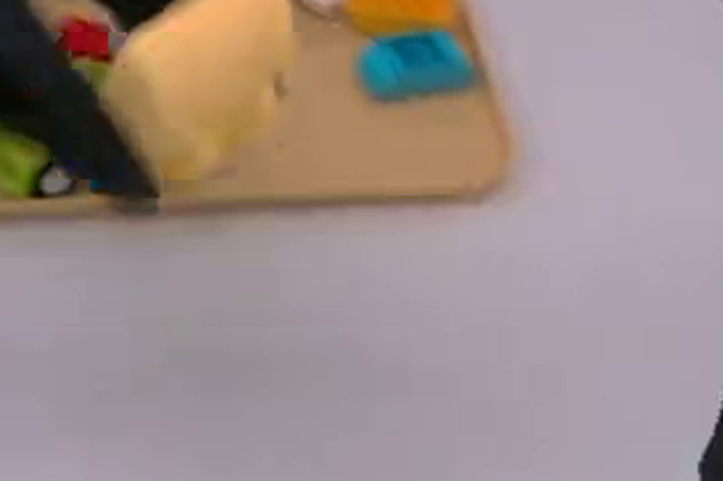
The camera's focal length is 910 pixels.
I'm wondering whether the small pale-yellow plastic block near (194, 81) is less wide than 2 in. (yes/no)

Yes

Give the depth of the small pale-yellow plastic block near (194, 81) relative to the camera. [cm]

16.3 cm

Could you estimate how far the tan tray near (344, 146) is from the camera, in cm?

50.4 cm

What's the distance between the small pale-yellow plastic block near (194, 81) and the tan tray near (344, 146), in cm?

34.5 cm

